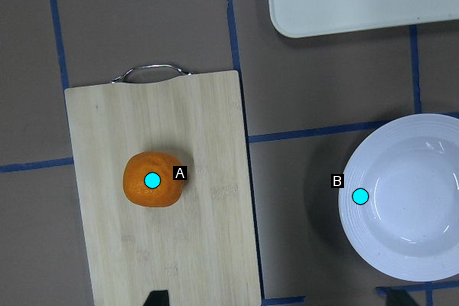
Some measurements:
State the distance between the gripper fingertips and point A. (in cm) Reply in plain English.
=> Distance from the claw tips to point A is estimated at 30.0 cm.
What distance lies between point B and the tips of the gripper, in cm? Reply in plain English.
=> Point B lies roughly 34.1 cm from the fingertips.
